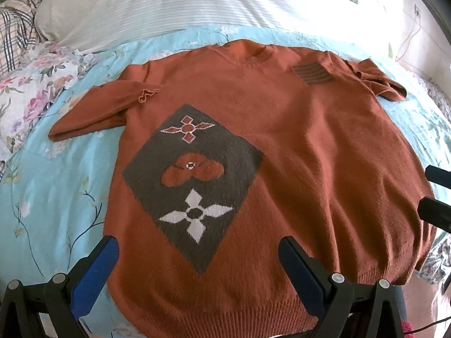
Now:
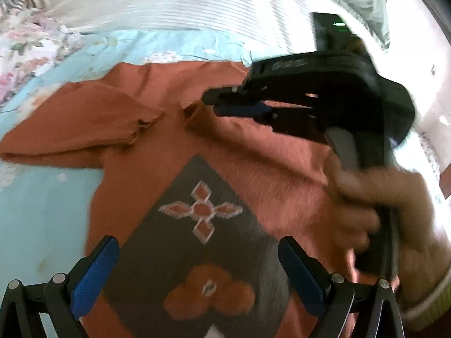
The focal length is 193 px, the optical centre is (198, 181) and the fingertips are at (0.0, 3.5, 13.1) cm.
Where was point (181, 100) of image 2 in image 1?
[174, 78]
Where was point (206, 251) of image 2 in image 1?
[189, 146]
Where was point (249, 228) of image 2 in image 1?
[220, 133]
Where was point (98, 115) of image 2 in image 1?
[116, 99]
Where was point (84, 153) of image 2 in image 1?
[113, 118]
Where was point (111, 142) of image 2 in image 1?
[127, 107]
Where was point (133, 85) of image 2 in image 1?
[140, 77]
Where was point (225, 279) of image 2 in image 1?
[201, 159]
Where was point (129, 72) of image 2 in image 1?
[136, 69]
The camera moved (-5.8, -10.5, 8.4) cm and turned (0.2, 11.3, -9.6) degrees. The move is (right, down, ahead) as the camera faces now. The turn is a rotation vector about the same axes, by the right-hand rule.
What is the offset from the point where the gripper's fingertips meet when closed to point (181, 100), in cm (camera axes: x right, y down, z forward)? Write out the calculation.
Same point in image 1: (174, 78)
Lens distortion: too large to triangulate
Depth by eye ≈ 24.9 cm
Right of the camera ≈ -2.4 cm
Down from the camera ≈ -11.1 cm
From the fingertips = (right, down, depth) - fingertips = (-2.4, -11.1, 24.9) - (0.0, 3.5, 13.1) = (-2.4, -14.6, 11.8) cm
Between the fingers? no
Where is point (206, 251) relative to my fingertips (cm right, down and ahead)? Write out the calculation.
Same point in image 1: (189, 146)
Lens distortion: small
With the camera's turn undone = (189, 146) rotated by (-0.2, -11.3, 9.6) degrees = (156, 142)
Shift in y = 142 - 251 = -109 px
Pixels from centre = 142 - 181 = -39 px
Depth = (focal length * move down - pixels from centre * move ahead) / shift = (193 * (-10.5) - (-39) * 8.4) / (-109) = (-2026.5 - (-327.6)) / (-109) = -1698.9 / (-109) = 15.6 cm
Right of the camera ≈ 0.6 cm
Down from the camera ≈ 5.9 cm
From the fingertips = (right, down, depth) - fingertips = (0.6, 5.9, 15.6) - (0.0, 3.5, 13.1) = (0.6, 2.4, 2.5) cm
Between the fingers? no
